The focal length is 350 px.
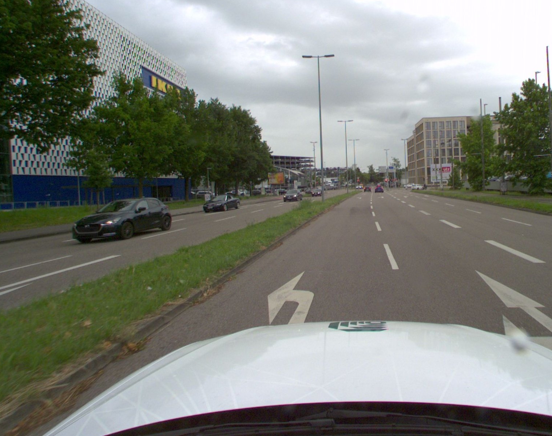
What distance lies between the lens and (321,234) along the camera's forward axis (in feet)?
36.4

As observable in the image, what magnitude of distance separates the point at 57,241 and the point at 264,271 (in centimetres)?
1171

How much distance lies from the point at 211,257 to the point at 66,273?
2.75 meters

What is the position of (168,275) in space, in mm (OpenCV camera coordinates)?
(-1473, 802, 5721)

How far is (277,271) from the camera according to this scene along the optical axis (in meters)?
6.53

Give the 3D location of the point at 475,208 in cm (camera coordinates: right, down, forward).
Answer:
(1211, -49, 1941)

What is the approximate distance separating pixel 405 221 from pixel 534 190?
21.0m

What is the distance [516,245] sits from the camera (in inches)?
302

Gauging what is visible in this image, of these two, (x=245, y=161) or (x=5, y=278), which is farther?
(x=245, y=161)

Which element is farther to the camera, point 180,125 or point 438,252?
point 180,125

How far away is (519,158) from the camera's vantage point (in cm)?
2679

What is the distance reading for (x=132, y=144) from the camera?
142 ft

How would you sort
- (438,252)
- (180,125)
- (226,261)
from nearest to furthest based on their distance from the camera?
(226,261) → (438,252) → (180,125)

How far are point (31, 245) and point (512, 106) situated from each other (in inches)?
1367

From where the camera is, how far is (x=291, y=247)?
9.06 metres

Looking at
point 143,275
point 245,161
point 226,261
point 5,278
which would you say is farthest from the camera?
point 245,161

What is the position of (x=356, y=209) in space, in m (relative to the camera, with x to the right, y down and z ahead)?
(5.15, -0.49, 21.61)

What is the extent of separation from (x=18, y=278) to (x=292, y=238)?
5833 mm

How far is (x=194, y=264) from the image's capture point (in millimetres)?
6296

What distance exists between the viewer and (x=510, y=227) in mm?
10930

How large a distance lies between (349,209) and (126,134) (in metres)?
30.8

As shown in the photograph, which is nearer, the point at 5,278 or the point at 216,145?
the point at 5,278

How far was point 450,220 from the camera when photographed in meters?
13.8
